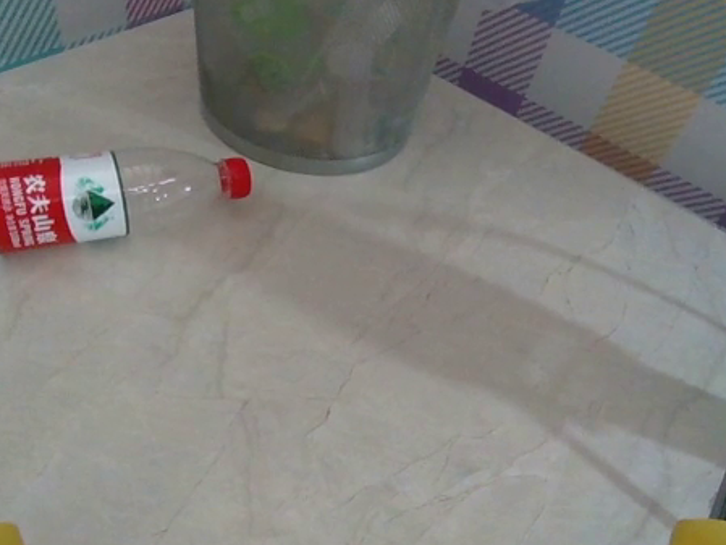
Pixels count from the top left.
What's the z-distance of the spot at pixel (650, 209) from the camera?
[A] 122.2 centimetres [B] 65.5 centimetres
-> [B]
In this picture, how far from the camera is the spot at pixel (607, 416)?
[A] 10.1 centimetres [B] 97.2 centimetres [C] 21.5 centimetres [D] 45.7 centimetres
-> [D]
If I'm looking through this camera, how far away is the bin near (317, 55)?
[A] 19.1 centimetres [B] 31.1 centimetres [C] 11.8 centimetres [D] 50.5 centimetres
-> [D]
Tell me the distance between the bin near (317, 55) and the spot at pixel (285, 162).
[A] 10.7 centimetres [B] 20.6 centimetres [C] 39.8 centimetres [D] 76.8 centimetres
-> [A]
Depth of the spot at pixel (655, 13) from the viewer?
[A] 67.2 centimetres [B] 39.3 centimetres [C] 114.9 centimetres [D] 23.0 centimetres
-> [A]
